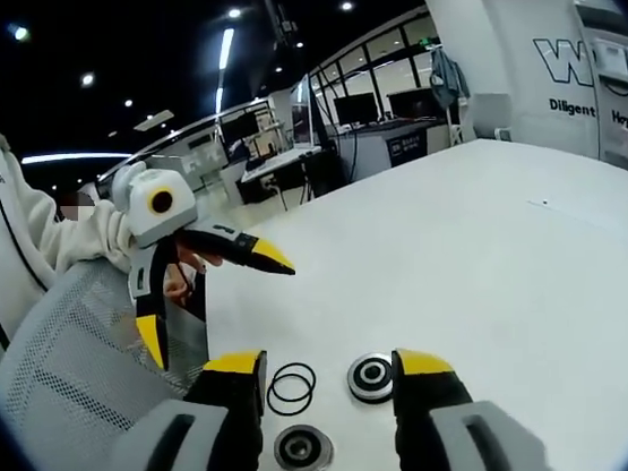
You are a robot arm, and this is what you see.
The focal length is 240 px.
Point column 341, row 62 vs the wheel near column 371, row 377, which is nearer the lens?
the wheel near column 371, row 377

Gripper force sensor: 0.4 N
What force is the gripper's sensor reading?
0.4 N

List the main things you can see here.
Grippers, black rings, round metal parts, white table, mesh chair, monitors, ceiling lights

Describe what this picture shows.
A gripper with yellow-tipped fingers is held over a white table with some small round metal parts and thin black rings, while another similar gripper is held by a person on the left in an office-like room.

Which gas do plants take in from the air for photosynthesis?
Carbon dioxide

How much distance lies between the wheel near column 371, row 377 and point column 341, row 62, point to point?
188.9 inches

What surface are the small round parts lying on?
They are lying on a smooth white tabletop.

